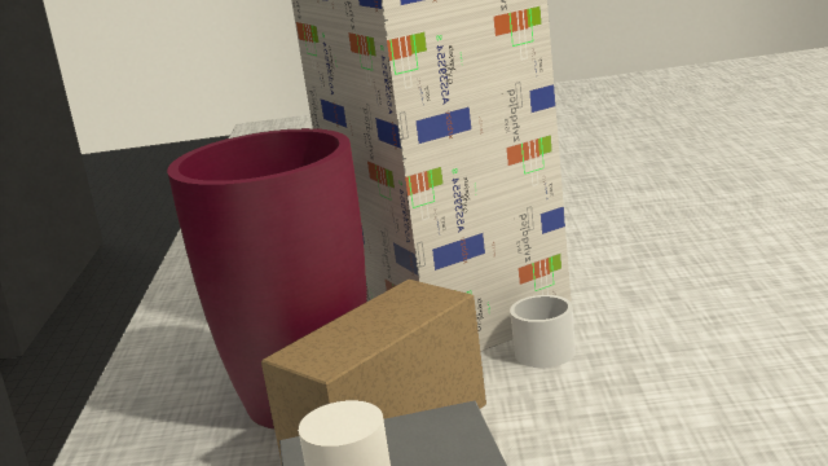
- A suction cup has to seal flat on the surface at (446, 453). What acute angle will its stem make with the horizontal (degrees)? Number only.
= 90
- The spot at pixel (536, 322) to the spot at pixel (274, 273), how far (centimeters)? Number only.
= 14.0
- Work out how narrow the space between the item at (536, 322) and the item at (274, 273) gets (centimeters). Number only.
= 7.5
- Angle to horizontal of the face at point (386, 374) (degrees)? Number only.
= 90
